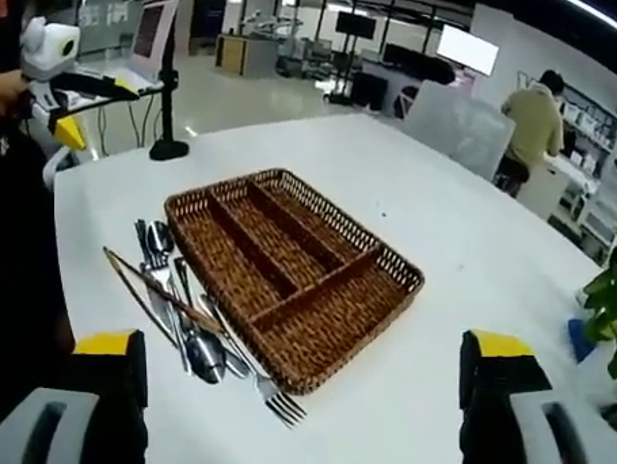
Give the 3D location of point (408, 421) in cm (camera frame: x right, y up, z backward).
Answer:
(12.3, -23.2, -27.9)

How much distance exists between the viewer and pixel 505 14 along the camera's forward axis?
8.691 feet

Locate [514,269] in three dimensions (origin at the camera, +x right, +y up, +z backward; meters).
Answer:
(0.515, -0.101, -0.580)

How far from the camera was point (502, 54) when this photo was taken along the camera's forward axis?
9.744ft

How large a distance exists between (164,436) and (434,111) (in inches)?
50.67

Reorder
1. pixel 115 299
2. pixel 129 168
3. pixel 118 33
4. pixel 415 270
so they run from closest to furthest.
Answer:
pixel 115 299
pixel 415 270
pixel 129 168
pixel 118 33

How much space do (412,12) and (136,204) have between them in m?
5.629

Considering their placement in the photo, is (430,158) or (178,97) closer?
(430,158)

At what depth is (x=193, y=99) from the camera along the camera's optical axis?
3.386 m

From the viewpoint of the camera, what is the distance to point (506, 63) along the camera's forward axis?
2.968 meters

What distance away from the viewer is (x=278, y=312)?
0.336 m

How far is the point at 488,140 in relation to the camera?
0.933 m

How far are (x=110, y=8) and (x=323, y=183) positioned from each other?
6383 millimetres

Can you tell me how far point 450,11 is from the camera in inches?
137.29

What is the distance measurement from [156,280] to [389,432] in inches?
14.21

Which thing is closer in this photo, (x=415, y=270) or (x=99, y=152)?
(x=415, y=270)

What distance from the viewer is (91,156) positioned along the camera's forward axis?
1977mm
